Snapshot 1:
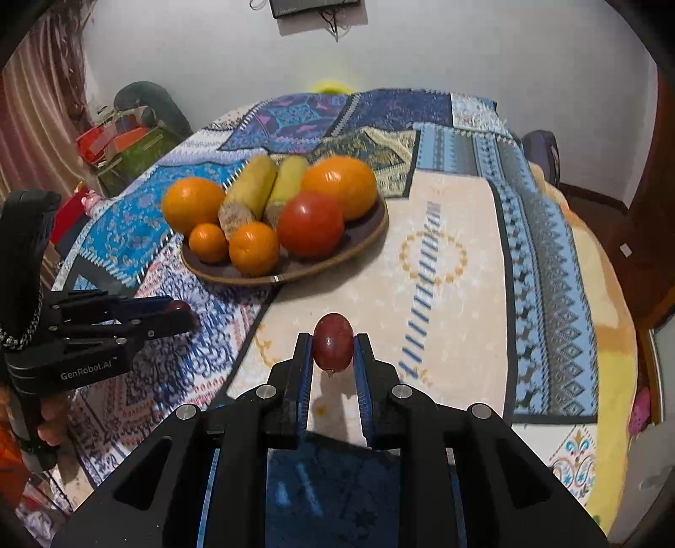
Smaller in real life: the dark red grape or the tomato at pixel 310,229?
the dark red grape

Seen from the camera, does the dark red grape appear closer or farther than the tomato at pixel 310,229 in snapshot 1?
closer

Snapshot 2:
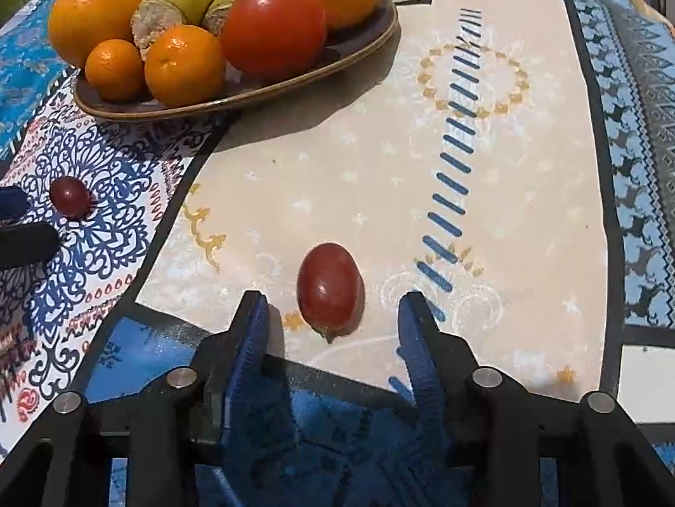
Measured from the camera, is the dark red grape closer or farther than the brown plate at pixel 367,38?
closer

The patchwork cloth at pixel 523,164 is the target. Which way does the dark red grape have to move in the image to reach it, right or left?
right

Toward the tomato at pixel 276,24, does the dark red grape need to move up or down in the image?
up

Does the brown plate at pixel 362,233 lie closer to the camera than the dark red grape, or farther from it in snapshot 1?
farther

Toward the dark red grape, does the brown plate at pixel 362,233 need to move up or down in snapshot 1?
down

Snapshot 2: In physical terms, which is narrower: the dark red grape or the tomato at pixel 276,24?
the dark red grape

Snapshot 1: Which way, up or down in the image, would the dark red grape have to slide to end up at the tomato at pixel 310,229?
up

